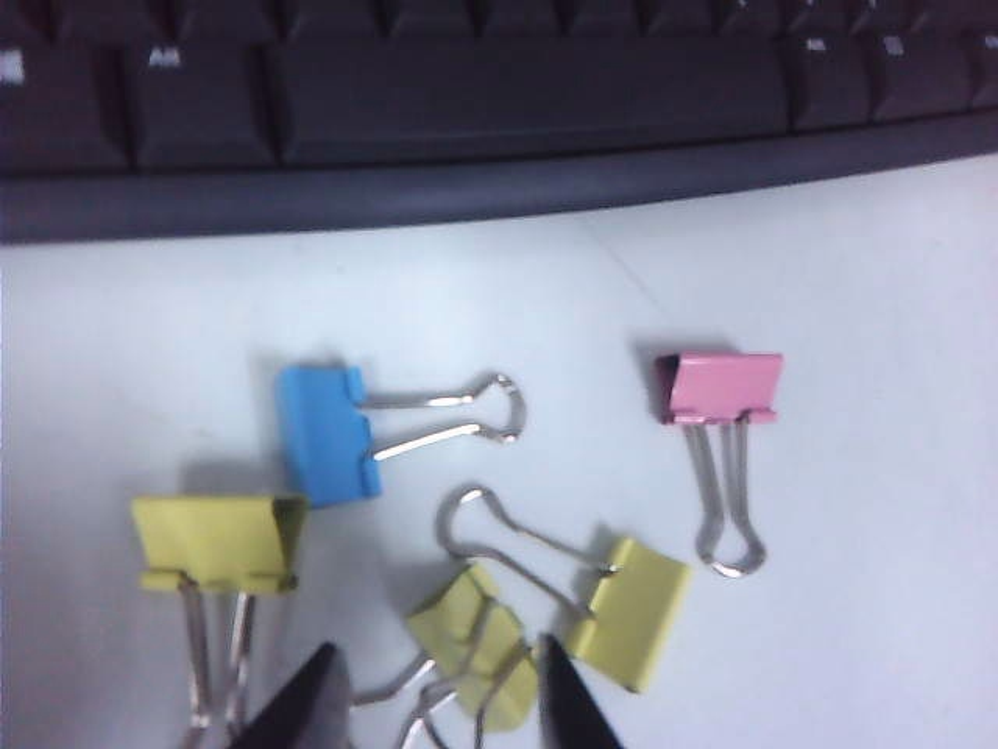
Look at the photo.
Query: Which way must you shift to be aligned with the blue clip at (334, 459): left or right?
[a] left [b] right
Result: a
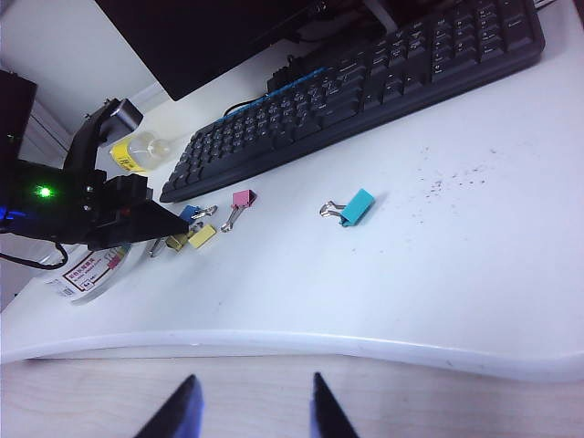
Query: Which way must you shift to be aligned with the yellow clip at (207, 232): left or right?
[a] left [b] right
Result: a
